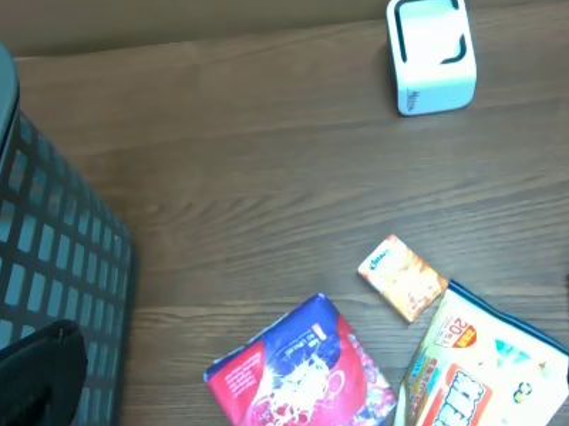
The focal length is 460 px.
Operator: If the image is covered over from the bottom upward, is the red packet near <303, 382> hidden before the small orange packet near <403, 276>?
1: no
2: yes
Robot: 2
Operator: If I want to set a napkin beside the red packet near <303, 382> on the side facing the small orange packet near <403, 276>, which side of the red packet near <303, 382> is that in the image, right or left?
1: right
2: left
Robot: 1
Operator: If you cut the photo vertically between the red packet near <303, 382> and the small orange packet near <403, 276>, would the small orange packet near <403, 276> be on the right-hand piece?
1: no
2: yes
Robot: 2
